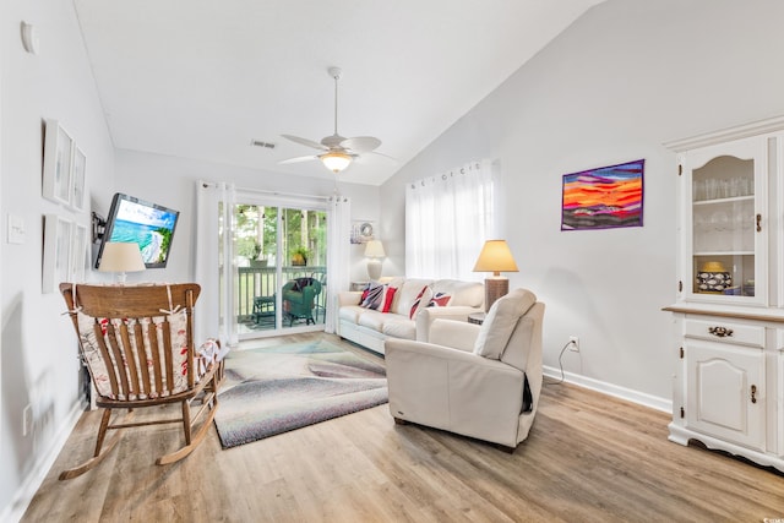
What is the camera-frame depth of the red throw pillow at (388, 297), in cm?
458.6
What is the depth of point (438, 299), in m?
3.840
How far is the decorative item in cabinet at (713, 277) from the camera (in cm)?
220.7
